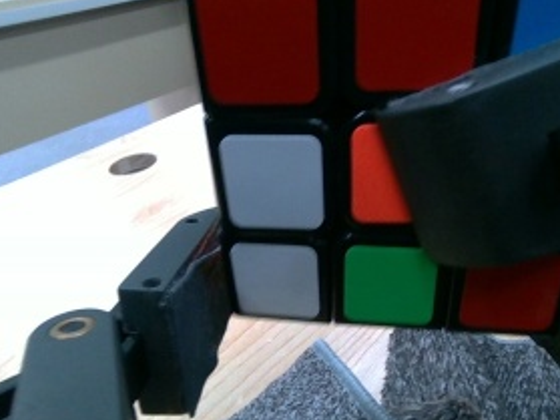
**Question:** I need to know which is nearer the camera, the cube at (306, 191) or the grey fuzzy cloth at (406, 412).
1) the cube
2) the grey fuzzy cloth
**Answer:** 1) the cube

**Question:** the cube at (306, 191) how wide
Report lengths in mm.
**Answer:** 17 millimetres

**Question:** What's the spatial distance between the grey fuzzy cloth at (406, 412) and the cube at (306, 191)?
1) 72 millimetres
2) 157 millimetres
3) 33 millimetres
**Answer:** 2) 157 millimetres

